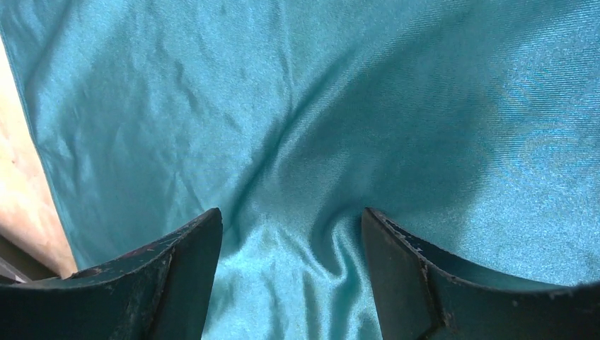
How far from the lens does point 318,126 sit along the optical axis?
0.148m

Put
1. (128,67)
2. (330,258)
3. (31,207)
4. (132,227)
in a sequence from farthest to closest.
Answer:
(31,207)
(132,227)
(128,67)
(330,258)

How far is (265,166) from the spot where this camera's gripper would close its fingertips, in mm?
34

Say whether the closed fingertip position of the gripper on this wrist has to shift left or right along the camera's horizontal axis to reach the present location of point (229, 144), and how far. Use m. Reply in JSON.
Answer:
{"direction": "left", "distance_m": 0.036}

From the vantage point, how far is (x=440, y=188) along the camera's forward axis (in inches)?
5.22

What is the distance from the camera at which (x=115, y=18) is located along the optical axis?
183 millimetres

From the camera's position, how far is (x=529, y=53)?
0.106 meters

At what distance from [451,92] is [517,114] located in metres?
0.025

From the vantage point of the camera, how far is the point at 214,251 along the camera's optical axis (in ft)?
0.436

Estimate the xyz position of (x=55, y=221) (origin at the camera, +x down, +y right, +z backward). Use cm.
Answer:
(4.8, -23.6, -29.2)

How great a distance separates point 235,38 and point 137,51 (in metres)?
0.073

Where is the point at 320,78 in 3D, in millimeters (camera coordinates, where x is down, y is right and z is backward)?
(-43, 9, -141)

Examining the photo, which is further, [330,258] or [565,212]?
[330,258]

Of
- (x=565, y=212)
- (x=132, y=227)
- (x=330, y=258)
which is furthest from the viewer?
(x=132, y=227)

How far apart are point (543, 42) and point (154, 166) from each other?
21.5 centimetres

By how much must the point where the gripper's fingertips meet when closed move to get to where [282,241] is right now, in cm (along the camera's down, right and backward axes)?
(2.0, -0.6, -2.8)

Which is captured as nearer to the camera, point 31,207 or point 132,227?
point 132,227

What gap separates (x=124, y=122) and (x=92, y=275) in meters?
0.165

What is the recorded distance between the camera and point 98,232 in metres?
0.264

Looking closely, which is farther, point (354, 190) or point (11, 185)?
point (11, 185)

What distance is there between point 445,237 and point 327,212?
5.7 centimetres

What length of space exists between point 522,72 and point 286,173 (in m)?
0.109

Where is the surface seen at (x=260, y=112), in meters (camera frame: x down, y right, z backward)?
(-0.031, -0.021, -0.160)

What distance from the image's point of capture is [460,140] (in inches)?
4.86

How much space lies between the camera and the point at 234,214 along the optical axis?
0.188 m

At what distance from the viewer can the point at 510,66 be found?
0.110 metres

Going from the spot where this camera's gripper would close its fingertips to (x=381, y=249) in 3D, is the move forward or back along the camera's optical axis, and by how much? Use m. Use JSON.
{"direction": "back", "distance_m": 0.031}
